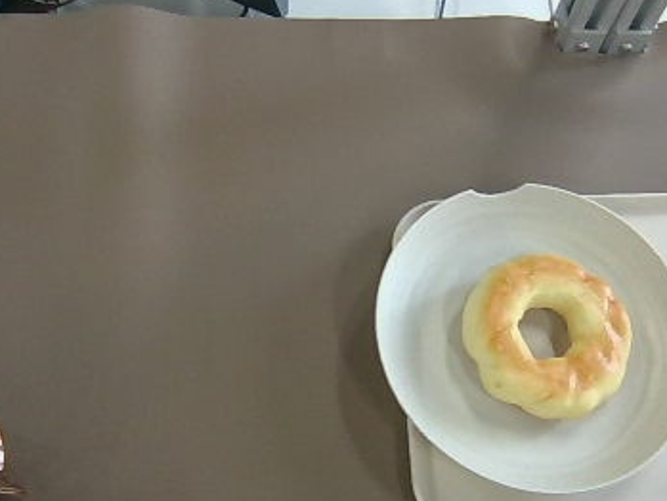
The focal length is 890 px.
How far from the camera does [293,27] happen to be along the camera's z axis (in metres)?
0.660

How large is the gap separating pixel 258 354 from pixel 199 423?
0.183 ft

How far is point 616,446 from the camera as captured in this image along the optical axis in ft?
1.712

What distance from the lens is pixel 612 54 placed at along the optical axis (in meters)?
0.666

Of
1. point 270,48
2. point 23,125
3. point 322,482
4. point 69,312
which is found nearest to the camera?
point 322,482

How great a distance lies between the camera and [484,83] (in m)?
0.648

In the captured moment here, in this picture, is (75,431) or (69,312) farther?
(69,312)

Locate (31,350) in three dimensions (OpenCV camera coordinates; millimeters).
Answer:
(-184, 61, 538)

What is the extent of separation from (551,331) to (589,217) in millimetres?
81

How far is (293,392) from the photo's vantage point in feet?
1.758

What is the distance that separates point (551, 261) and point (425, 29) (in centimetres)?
21.6

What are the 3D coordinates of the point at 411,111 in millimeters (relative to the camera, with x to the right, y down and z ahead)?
(55, -97, 634)

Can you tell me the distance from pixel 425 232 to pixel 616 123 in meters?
0.184

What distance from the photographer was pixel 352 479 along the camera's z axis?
0.515 metres

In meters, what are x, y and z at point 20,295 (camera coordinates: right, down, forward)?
(-0.196, 0.028, 0.553)

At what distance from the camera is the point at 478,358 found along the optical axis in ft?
1.701

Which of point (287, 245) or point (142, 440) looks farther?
point (287, 245)

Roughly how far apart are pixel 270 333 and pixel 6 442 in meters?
0.168

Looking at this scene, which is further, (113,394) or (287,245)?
(287,245)

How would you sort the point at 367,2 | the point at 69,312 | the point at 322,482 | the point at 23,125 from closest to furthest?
the point at 322,482 < the point at 69,312 < the point at 23,125 < the point at 367,2

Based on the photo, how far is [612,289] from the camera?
0.576m

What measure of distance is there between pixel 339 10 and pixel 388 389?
401 millimetres

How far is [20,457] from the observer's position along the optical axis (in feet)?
1.666
